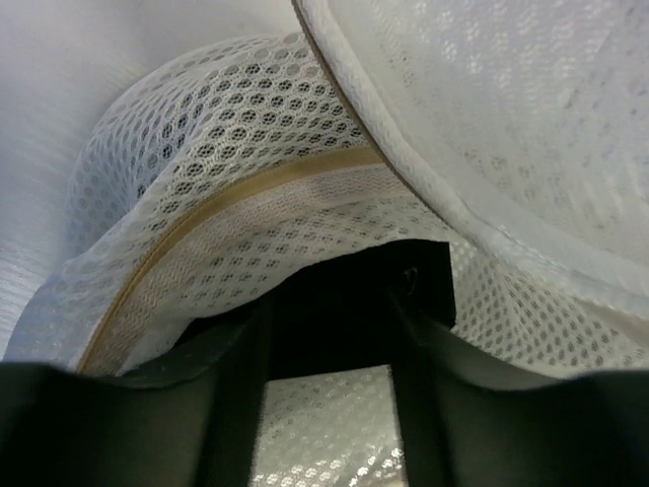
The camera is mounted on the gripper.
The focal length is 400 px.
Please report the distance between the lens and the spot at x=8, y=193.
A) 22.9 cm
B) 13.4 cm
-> B
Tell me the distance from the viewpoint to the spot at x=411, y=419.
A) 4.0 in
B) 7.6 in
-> A
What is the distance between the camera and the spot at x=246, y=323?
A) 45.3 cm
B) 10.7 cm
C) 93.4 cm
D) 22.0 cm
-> B
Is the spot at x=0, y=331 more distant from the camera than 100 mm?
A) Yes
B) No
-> A
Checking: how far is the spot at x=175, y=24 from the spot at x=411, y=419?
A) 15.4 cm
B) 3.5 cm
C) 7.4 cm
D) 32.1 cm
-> A
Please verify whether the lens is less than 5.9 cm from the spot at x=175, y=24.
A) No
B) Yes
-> A
